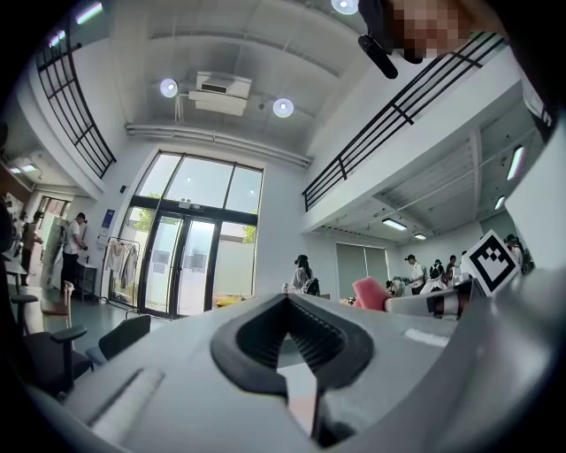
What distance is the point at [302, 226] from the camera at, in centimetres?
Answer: 339.6 centimetres
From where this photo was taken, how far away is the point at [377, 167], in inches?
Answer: 64.9 inches
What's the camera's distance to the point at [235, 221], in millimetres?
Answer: 3111 millimetres
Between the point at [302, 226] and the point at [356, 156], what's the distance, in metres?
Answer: 2.008 metres
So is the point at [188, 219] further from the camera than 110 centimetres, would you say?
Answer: Yes
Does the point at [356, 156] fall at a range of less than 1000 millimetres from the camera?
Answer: No
